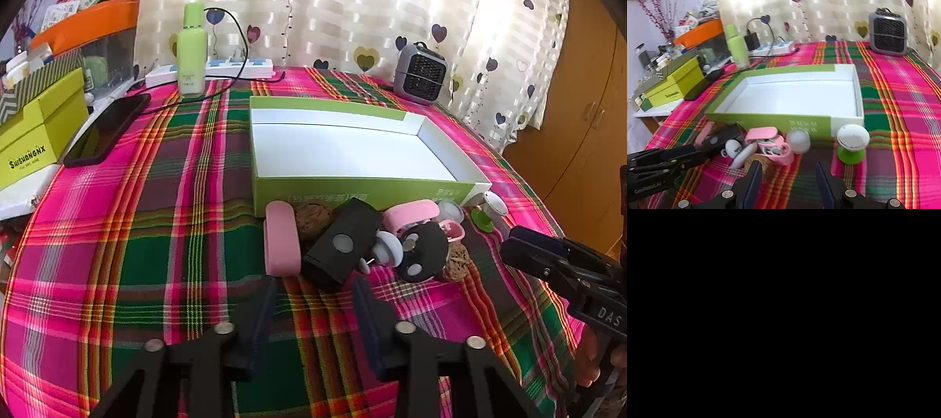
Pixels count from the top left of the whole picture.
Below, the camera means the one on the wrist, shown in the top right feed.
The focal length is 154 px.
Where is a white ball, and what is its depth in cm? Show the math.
Position in the image: (799, 141)
Opposite edges: (793, 130), (806, 152)
Apparent size = √((806 - 793)² + (152 - 130)²) = 26 px
True size ≈ 3.0 cm
Depth = focal length × true size / apparent size = 154 × 3.0 / 26 = 17.8 cm
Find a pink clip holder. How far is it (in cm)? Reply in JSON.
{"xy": [772, 145], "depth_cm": 17.9}
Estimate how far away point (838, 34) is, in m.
0.501
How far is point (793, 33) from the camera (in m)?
0.553
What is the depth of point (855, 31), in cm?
48.2
